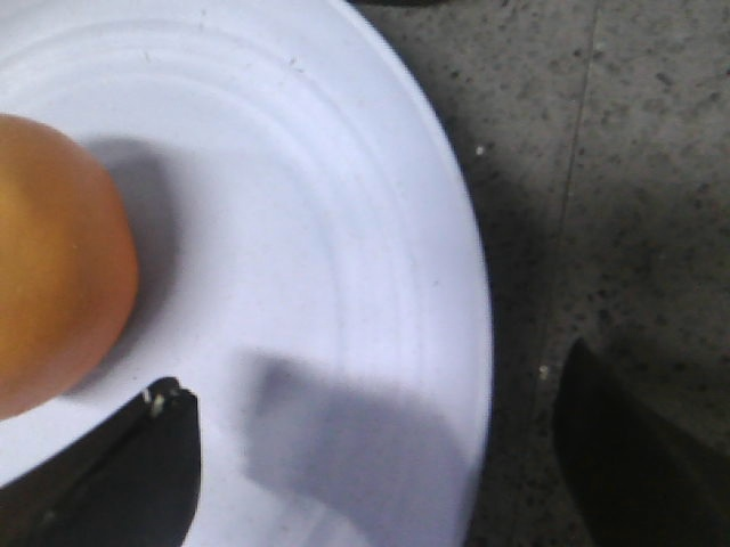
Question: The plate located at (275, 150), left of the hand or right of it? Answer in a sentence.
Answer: To reach the plate located at (275, 150), the hand has to go left.

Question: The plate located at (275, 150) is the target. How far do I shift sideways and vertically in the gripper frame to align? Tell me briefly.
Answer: Move the gripper 27 millimeters left and 44 millimeters up.

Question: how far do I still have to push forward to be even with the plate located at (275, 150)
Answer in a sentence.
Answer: Counting only the direction the gripper points, the plate located at (275, 150) is ahead of the jaw tips by 60 millimeters.

